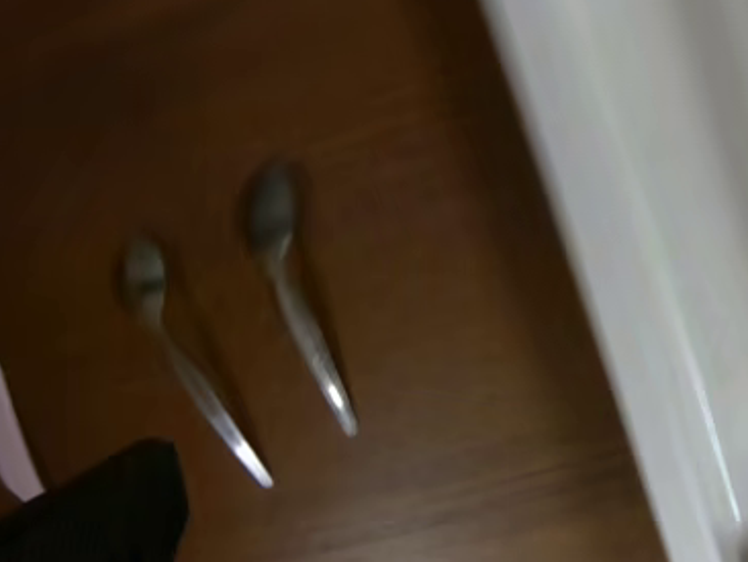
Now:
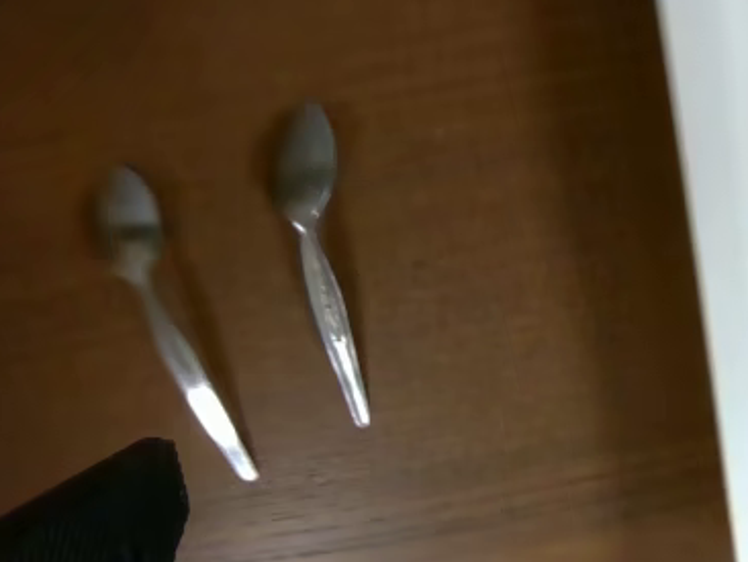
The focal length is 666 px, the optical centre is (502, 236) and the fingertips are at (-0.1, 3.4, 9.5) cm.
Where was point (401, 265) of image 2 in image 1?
[363, 294]
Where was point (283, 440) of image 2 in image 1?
[289, 450]
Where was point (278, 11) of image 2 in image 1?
[237, 94]
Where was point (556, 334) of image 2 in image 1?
[501, 343]
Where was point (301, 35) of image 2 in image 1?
[256, 112]
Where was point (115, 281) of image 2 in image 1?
[141, 328]
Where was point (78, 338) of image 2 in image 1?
[121, 377]
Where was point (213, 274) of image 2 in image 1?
[215, 316]
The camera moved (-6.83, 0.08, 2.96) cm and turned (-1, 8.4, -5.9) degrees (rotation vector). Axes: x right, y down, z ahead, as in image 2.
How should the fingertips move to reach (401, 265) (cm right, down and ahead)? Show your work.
Same point in image 1: (363, 294)
Lens distortion: small
Corrected for the turn = (363, 294) rotated by (1, -8.4, 5.9) degrees = (253, 264)
Shift in x = 253 - 401 = -148 px
Pixels from centre = 253 - 502 = -249 px
Depth = (focal length * move right - pixels from centre * move ahead) / shift = (666 * (-6.83) - (-249) * 2.96) / (-148) = (-4548.78 - (-737.04)) / (-148) = -3811.74 / (-148) = 25.8 cm
Right of the camera = (x - centre x) * depth / focal length = (401 - 502) * 25.8 / 666 = -3.9 cm
Down from the camera = (y - centre y) * depth / focal length = (265 - 236) * 25.8 / 666 = 1.1 cm
Offset = (right, down, depth) - fingertips = (-3.9, 1.1, 25.8) - (-0.1, 3.4, 9.5) = (-3.8, -2.3, 16.3) cm
Is that point where the fingertips would close? no
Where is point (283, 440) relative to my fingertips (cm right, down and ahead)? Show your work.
Same point in image 1: (289, 450)
Lens distortion: small
Corrected for the turn = (289, 450) rotated by (1, -8.4, 5.9) degrees = (155, 421)
Shift in x = 155 - 283 = -128 px
Pixels from centre = 155 - 502 = -347 px
Depth = (focal length * move right - pixels from centre * move ahead) / shift = (666 * (-6.83) - (-347) * 2.96) / (-128) = (-4548.78 - (-1027.12)) / (-128) = -3521.66 / (-128) = 27.5 cm
Right of the camera = (x - centre x) * depth / focal length = (283 - 502) * 27.5 / 666 = -9.0 cm
Down from the camera = (y - centre y) * depth / focal length = (440 - 236) * 27.5 / 666 = 8.4 cm
Offset = (right, down, depth) - fingertips = (-9.0, 8.4, 27.5) - (-0.1, 3.4, 9.5) = (-8.9, 5.0, 18.0) cm
Is that point where the fingertips would close? no
